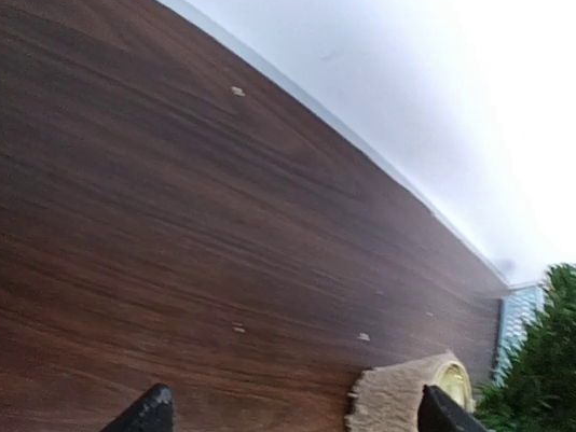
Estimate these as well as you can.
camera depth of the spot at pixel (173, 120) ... 19.9 centimetres
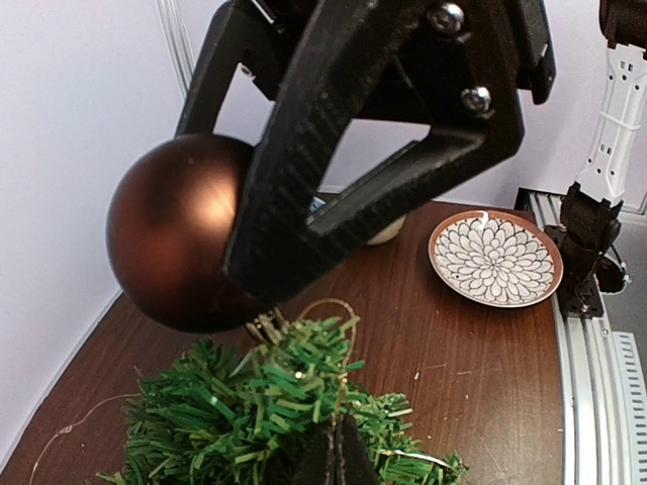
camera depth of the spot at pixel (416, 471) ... 13.2 centimetres
